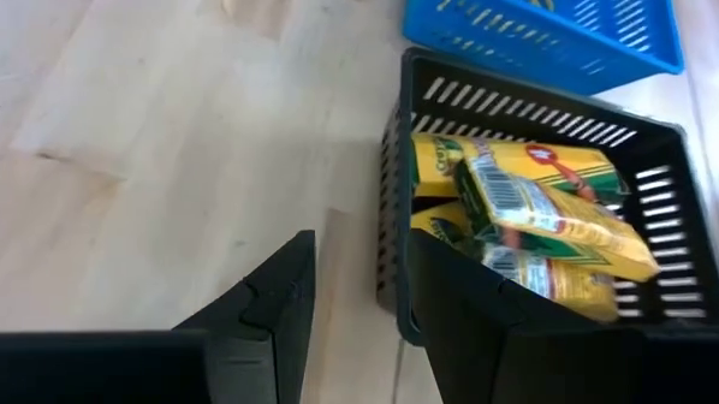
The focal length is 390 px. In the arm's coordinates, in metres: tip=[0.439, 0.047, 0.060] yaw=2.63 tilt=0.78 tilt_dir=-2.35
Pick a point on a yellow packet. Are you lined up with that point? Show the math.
Yellow packet: at (578, 287)
Where the gripper would land if lowered vertically: (316, 285)
Gap right in the image ≈ 0.108 m
Gap up in the image ≈ -0.002 m
Image right, in the arm's axes = (cos(yaw), sin(yaw)) = (cos(2.63), sin(2.63)) = (-0.872, 0.490)
Image up, in the arm's axes = (-sin(yaw), cos(yaw)) = (-0.490, -0.872)
Move = gap right · image right + gap up · image up = 0.108 · (-0.872, 0.490) + (-0.002) · (-0.490, -0.872) = (-0.093, 0.055) m
Target = tip + move = (0.439, 0.047) + (-0.093, 0.055) = (0.346, 0.102) m
Distance to move = √((-0.093)² + 0.055²) = 0.108 m
Lined up (within 0.02 m)? 0.108 ≥ 0.02, so no
